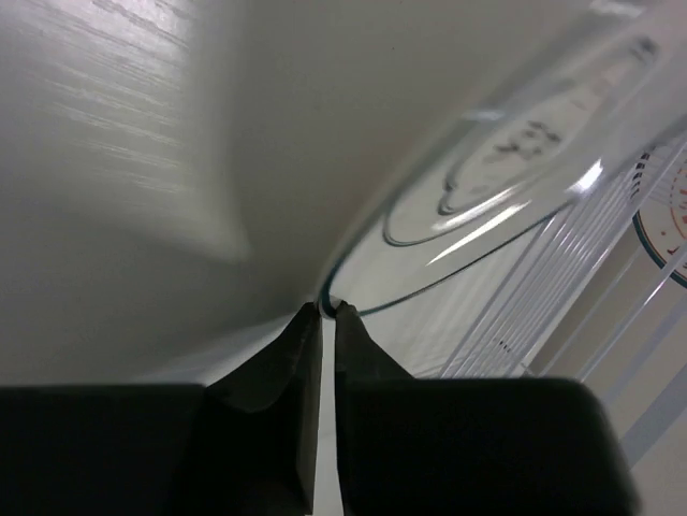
Tell me how far into the scene the spot at pixel 212,197 sits, measured from the camera. (Unit: inches) -> 3.8 inches or so.
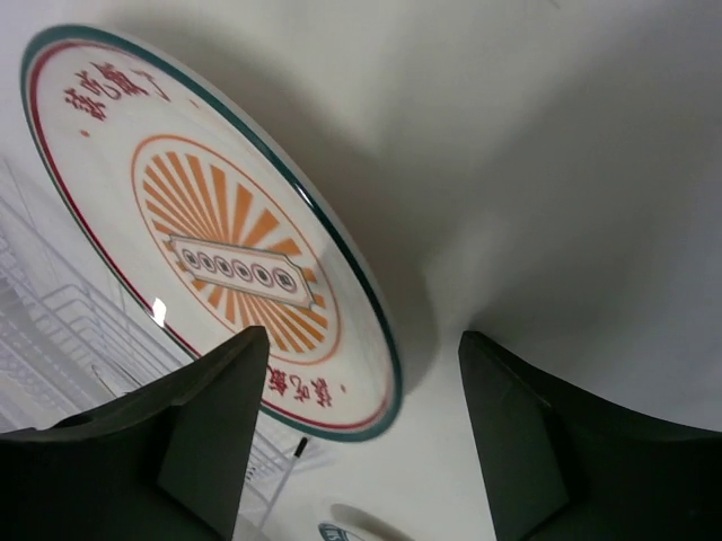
Tell me how far into the scene the spot at pixel 226,194 sits, measured from the camera. (Unit: inches) -> 6.5 inches or so.
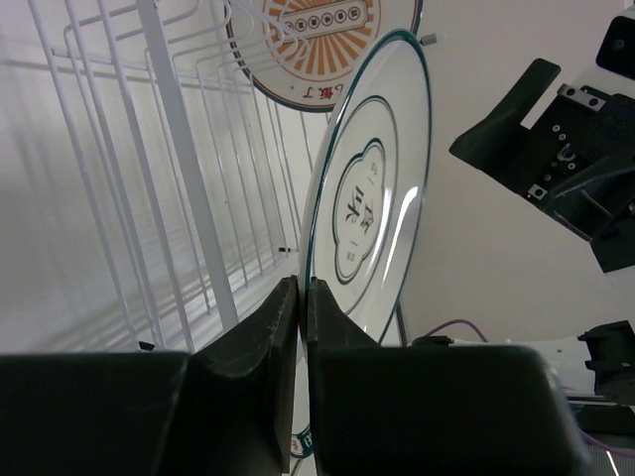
Tell me how far into the scene the spot at pixel 569,189 sits, measured from the camera. (Unit: inches) -> 10.0 inches or so.
